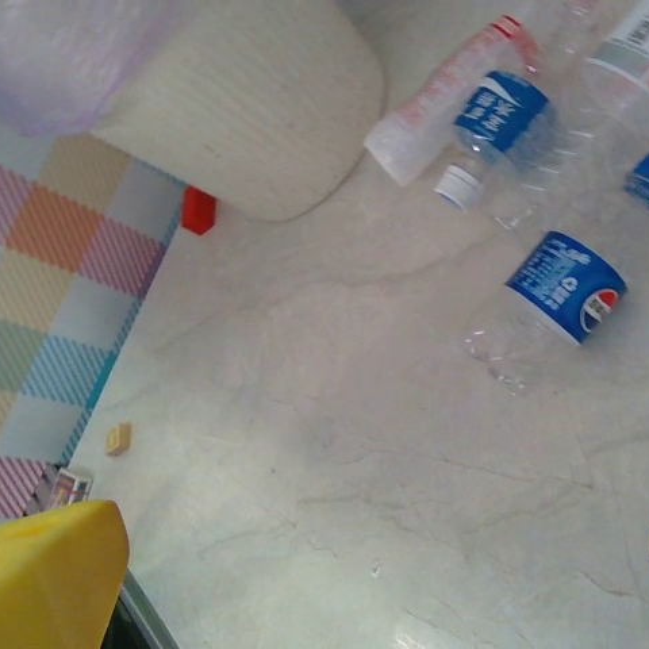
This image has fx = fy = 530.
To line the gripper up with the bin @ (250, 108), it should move 10.8 cm to the left and 4.1 cm up.
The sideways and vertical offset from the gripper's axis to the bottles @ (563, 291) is 9.7 cm to the right and 3.7 cm down.
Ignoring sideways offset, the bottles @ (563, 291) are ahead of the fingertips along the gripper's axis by 19.9 cm.
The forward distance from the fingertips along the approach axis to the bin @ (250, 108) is 39.6 cm.
